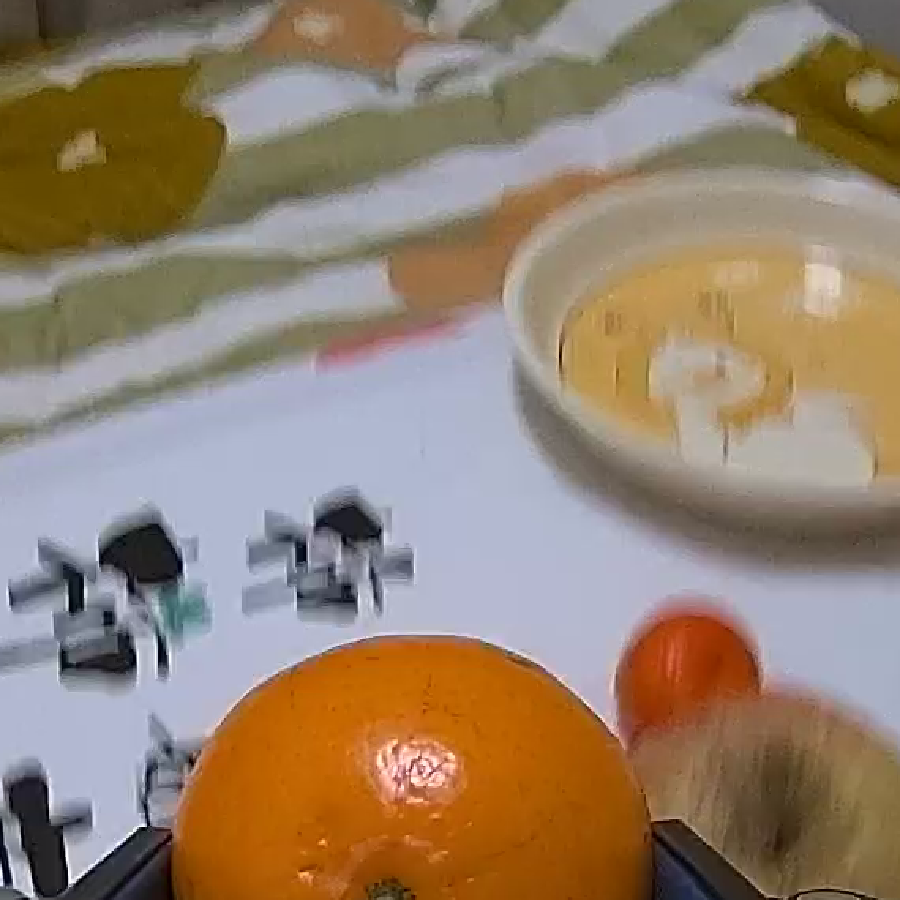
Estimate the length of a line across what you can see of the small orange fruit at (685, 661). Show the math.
True span: about 3.7 cm
Edge pixels: (614, 693), (748, 633)
Apparent span = sqrt((748 - 614)^2 + (693 - 633)^2) = 147 px
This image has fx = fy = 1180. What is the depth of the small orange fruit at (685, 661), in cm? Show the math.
Depth = focal length * true span / apparent span = 1180 * 3.7 / 147 = 29.7 cm
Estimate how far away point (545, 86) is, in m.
0.900
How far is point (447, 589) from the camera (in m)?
0.348
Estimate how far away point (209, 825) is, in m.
0.132
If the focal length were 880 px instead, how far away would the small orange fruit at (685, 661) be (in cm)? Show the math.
Depth = focal length * true span / apparent span = 880 * 3.7 / 147 = 22.1 cm
